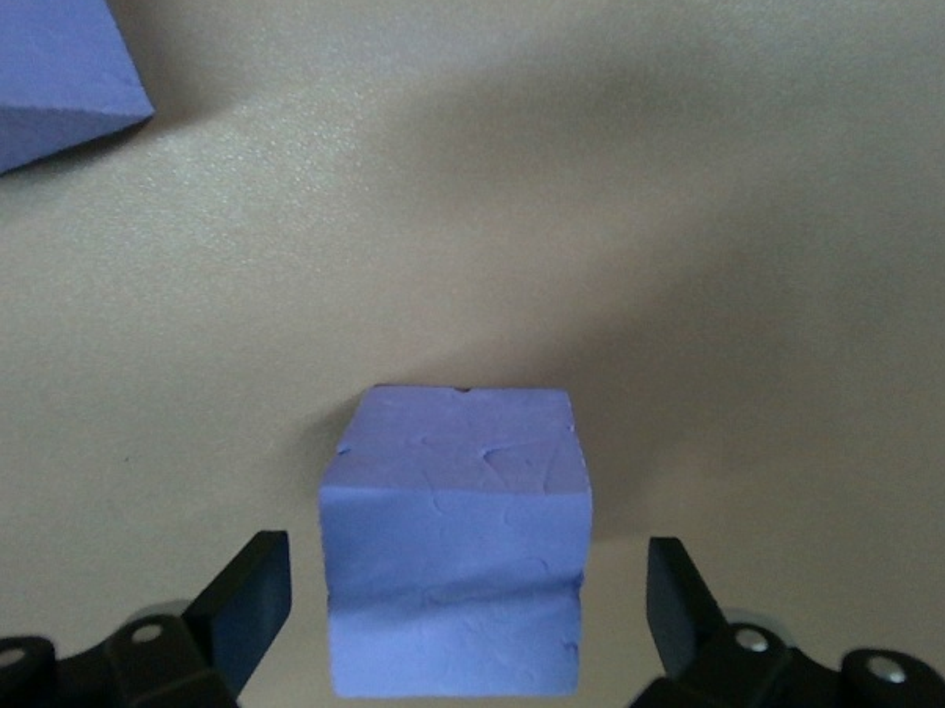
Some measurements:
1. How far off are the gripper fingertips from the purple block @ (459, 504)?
about 41 millimeters
